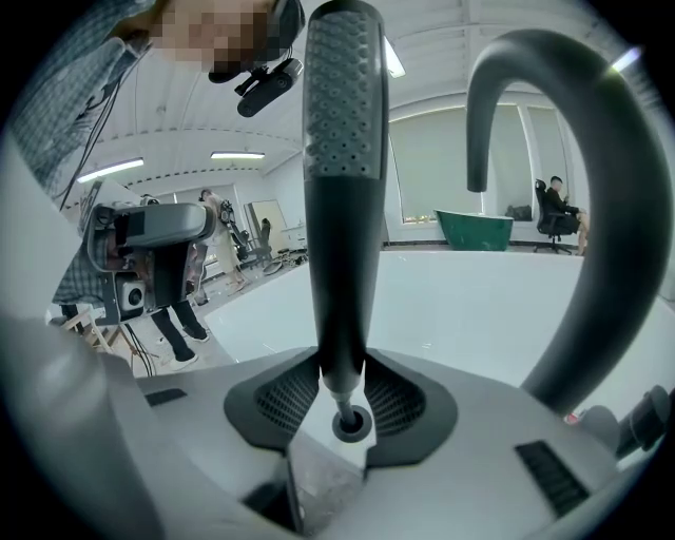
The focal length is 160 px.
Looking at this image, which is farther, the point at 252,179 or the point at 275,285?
the point at 252,179

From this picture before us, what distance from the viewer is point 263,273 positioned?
3.241 metres

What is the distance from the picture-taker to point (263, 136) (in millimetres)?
2670

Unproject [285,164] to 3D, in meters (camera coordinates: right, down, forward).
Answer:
(-1.663, -3.154, 4.147)

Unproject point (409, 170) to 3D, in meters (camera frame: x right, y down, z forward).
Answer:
(1.445, -2.058, 2.865)

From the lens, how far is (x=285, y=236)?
464.9 centimetres

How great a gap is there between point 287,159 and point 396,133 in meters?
3.057

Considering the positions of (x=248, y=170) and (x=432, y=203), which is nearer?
(x=432, y=203)

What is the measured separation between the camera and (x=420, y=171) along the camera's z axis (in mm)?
2770

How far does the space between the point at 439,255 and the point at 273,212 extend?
5109mm

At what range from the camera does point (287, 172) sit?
13.892ft

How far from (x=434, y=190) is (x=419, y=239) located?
108.4 cm

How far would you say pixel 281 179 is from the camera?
4.448m

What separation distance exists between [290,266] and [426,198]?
3227mm

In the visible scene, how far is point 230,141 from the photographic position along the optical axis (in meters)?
2.395

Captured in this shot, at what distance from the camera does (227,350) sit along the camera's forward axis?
1.117ft

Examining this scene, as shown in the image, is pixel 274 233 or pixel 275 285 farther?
pixel 274 233

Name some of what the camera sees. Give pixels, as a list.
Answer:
- black holder ring (352, 426)
- curved black faucet spout (591, 211)
